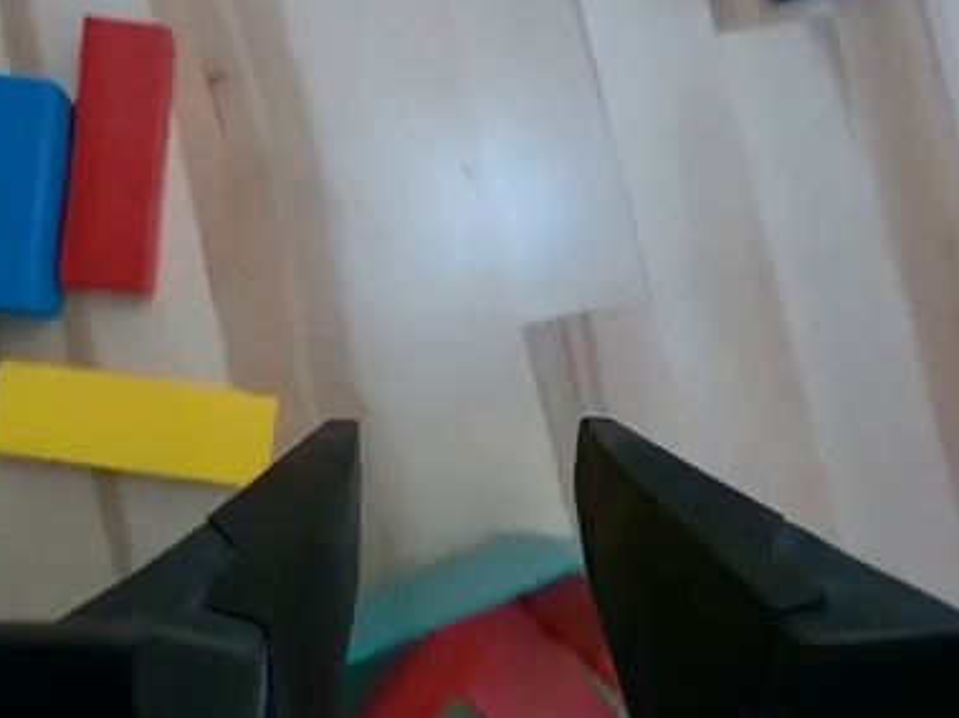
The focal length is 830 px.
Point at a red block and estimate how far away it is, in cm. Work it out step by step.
Pixel: (125, 82)
Edges: (107, 289), (129, 22)
Span in pixels = sqrt((129 - 107)^2 + (289 - 22)^2) = 268 px
Physical span: about 7.5 cm
Distance = focal length * physical span / span in pixels = 830 * 7.5 / 268 = 23.2 cm
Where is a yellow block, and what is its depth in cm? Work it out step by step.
Pixel: (79, 415)
Edges: (125, 471), (138, 376)
Span in pixels = sqrt((138 - 125)^2 + (471 - 376)^2) = 96 px
Physical span: about 2.6 cm
Distance = focal length * physical span / span in pixels = 830 * 2.6 / 96 = 22.5 cm
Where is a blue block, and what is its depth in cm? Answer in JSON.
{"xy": [1, 137], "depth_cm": 20.8}
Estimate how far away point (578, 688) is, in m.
0.231
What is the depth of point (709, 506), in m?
0.079
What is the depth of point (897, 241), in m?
0.274
